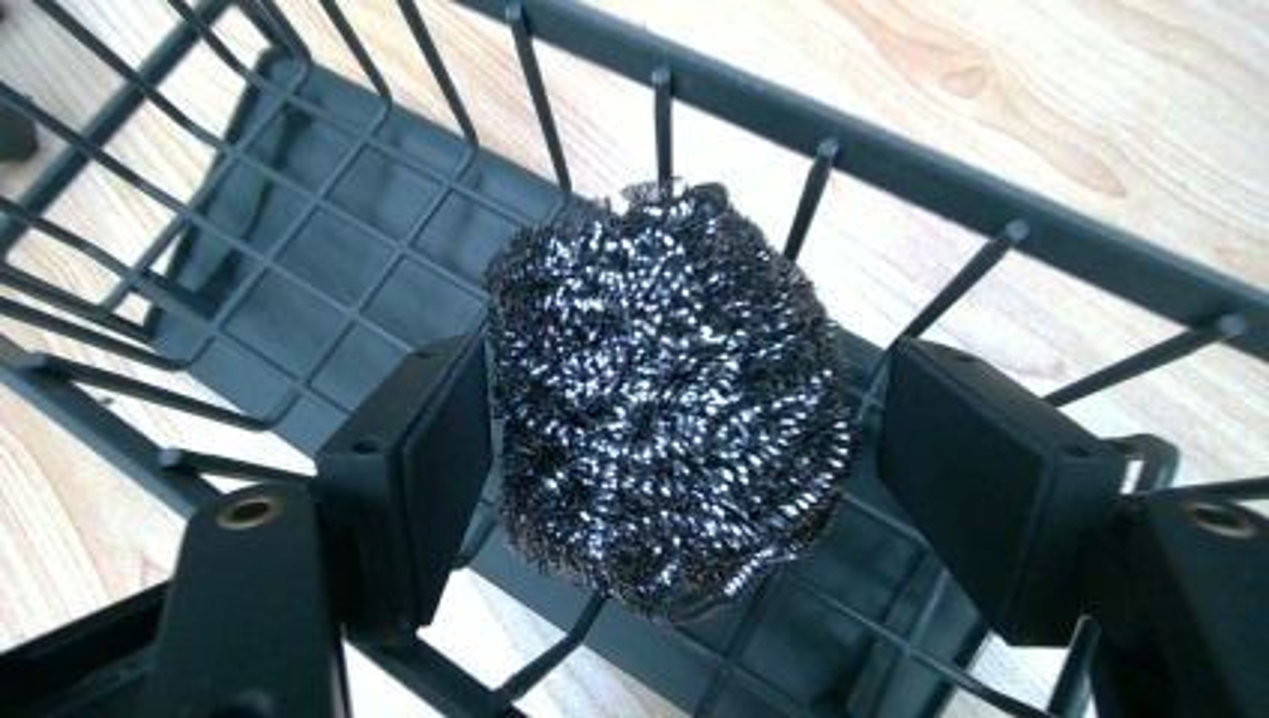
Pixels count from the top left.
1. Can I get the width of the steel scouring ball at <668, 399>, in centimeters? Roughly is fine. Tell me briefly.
For the steel scouring ball at <668, 399>, the width is 4 cm.
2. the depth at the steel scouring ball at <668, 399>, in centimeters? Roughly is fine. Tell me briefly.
Looking through the camera, the steel scouring ball at <668, 399> is about 8 cm away.
